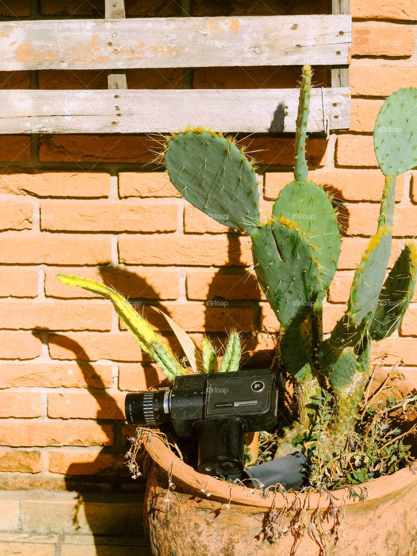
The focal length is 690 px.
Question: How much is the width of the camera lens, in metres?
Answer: 0.049

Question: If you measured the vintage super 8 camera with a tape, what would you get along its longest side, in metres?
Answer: 0.208

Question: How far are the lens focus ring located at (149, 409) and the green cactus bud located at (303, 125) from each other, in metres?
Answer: 0.450

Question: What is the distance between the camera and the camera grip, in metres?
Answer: 0.917

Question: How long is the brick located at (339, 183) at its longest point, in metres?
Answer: 0.238

